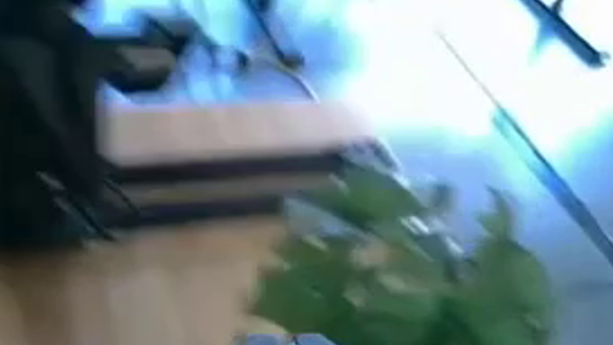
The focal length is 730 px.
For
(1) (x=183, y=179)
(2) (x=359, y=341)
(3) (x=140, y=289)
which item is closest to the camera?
(2) (x=359, y=341)

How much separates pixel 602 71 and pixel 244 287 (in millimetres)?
2760

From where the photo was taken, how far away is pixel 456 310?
371mm

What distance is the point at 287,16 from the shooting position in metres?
2.795

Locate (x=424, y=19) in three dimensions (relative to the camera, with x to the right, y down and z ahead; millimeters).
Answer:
(464, -610, 3073)

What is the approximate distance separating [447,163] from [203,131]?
5.441ft

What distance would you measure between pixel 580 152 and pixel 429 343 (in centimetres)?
234.7

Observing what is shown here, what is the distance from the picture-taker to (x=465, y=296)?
37.5 centimetres

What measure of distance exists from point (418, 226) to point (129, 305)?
10.81 inches

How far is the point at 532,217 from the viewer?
2.228 metres

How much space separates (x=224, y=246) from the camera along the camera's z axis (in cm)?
66.2

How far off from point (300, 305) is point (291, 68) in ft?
7.115

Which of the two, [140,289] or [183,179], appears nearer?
[140,289]

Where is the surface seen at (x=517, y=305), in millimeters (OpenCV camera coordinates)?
(111, 72, 399)

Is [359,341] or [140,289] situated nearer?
[359,341]

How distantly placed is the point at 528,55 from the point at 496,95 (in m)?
0.406

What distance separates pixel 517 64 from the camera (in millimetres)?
2944

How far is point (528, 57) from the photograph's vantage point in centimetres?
301.5

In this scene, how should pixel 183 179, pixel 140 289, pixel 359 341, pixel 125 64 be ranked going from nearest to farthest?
pixel 359 341 → pixel 125 64 → pixel 140 289 → pixel 183 179

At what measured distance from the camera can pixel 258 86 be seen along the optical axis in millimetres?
2394

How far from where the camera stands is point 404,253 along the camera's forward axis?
0.380 meters

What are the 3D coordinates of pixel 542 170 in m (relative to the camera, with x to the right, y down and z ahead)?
(0.742, 0.000, 2.431)
